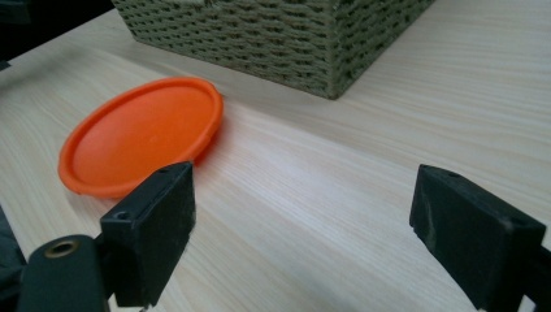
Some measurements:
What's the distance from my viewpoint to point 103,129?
Approximately 277 mm
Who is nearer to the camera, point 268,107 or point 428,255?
Point 428,255
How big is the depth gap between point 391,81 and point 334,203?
Approximately 69 mm
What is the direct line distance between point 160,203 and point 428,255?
Approximately 143 mm
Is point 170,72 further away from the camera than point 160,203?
Yes
